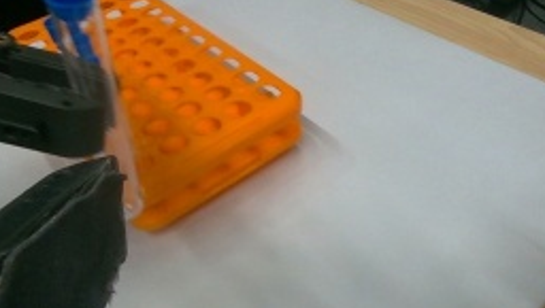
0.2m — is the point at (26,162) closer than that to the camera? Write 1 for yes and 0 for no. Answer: 0
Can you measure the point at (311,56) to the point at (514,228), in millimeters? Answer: 221mm.
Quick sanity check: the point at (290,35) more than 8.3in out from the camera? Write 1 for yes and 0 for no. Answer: 1
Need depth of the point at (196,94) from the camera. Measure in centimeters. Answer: 30.0cm.
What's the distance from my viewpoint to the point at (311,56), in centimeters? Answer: 40.4cm.
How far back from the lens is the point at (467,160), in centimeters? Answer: 29.8cm.
